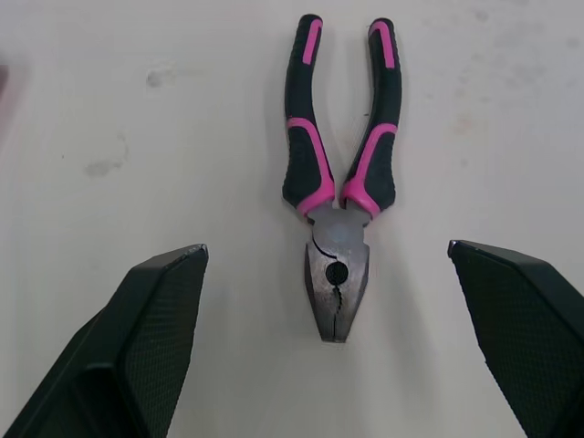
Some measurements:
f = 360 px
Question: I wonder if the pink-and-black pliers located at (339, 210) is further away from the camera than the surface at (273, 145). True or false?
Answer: false

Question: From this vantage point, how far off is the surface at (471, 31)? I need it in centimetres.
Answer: Depth: 21.5 centimetres.

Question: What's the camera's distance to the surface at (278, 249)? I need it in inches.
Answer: About 6.8 inches from the camera.

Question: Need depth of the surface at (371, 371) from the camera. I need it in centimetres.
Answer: About 15.4 centimetres from the camera.

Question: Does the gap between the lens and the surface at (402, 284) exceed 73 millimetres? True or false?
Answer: true

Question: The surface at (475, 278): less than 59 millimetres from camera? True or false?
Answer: false

